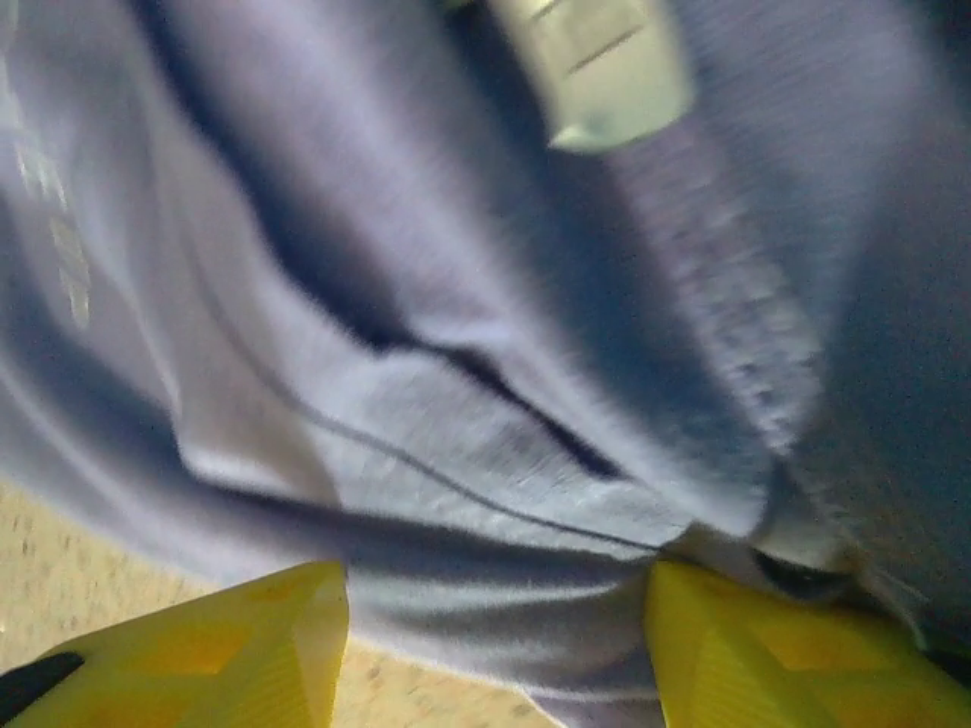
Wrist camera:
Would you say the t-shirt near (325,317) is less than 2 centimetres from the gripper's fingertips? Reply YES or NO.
NO.

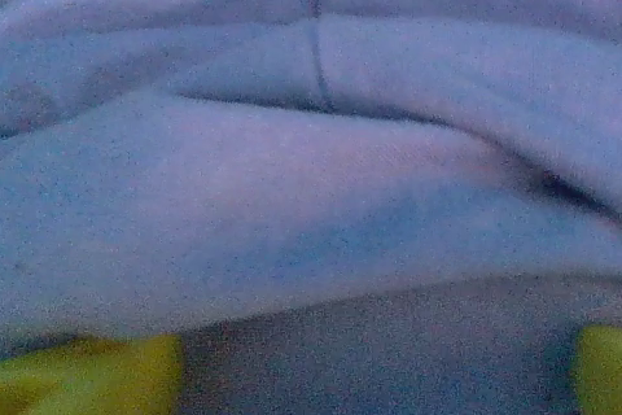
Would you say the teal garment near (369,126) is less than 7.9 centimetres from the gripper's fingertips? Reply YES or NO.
YES.

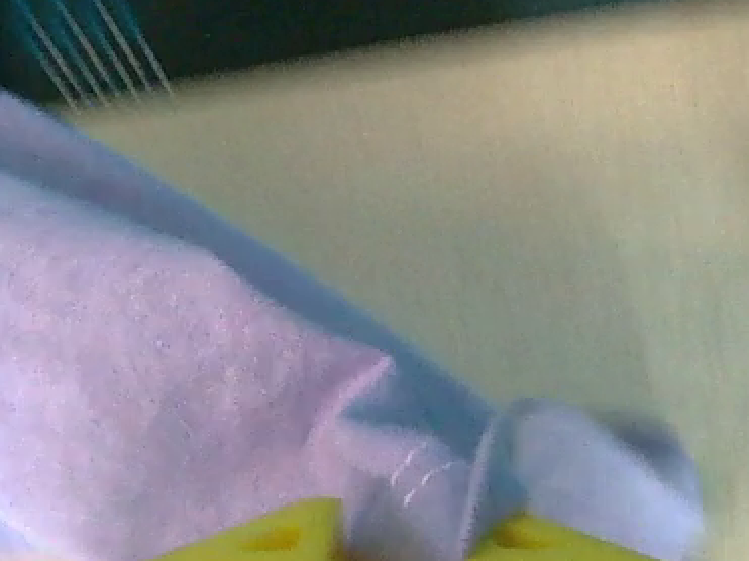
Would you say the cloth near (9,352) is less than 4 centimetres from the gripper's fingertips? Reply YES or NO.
NO.

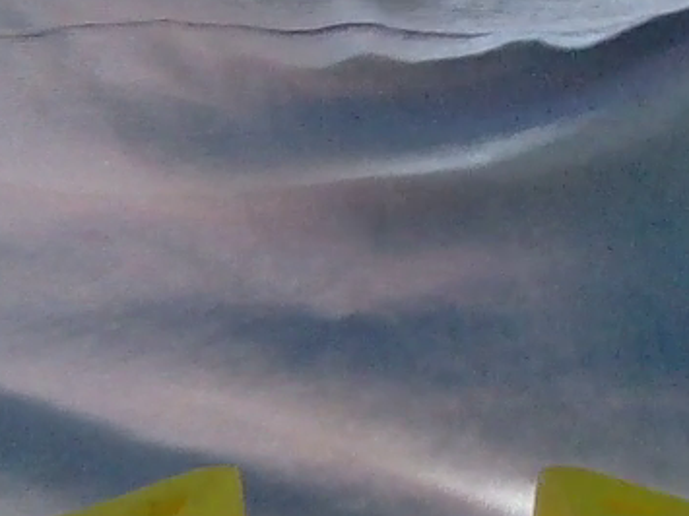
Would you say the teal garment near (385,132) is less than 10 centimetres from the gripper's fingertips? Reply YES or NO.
YES.

